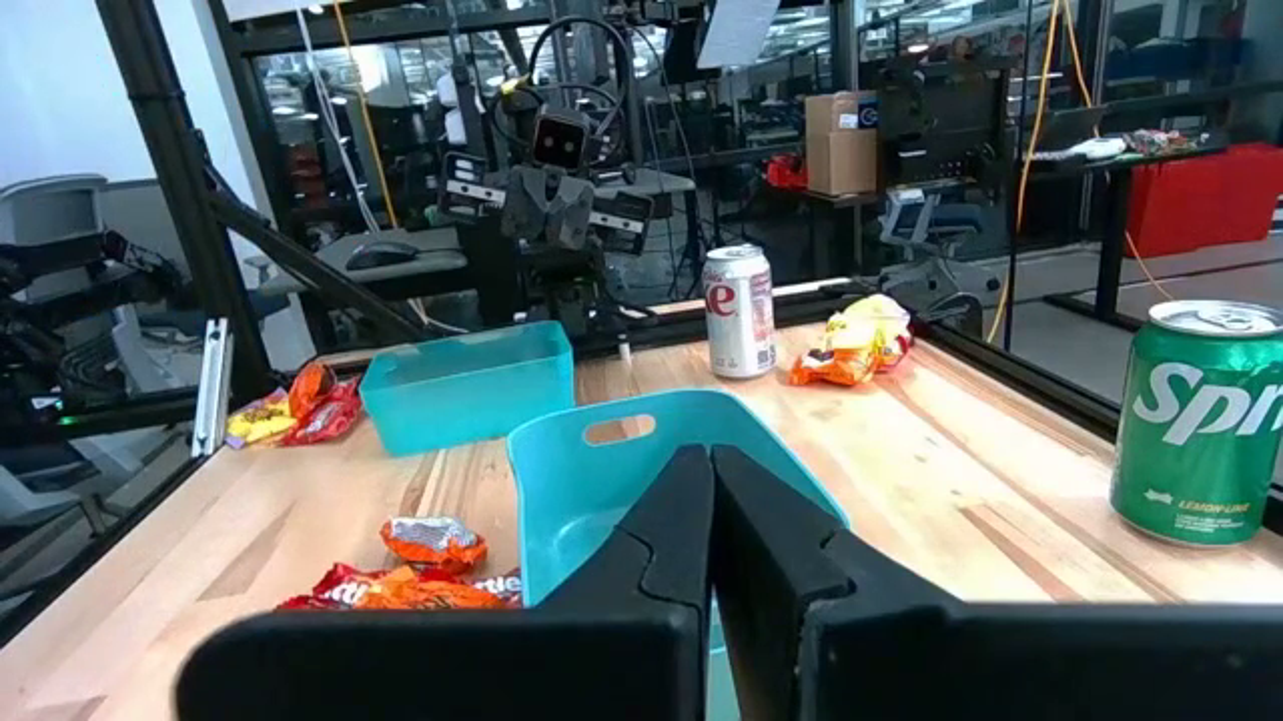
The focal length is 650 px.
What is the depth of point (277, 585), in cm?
41.1
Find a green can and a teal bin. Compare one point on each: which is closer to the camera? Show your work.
Green can: at (1199, 423), depth ≈ 31.8 cm
Teal bin: at (456, 389), depth ≈ 56.3 cm
Compare the depths: 31.8 < 56.3
Closer to the camera: green can
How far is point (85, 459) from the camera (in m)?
1.486
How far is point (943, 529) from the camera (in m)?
0.389
